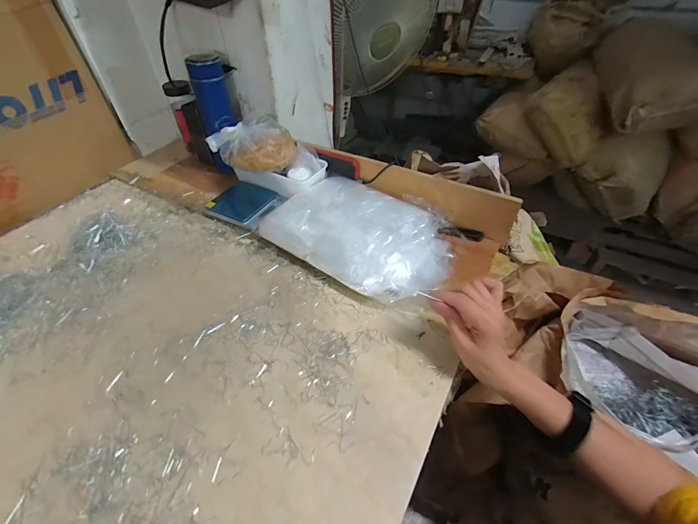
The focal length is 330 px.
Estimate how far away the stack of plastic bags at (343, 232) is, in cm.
55.4
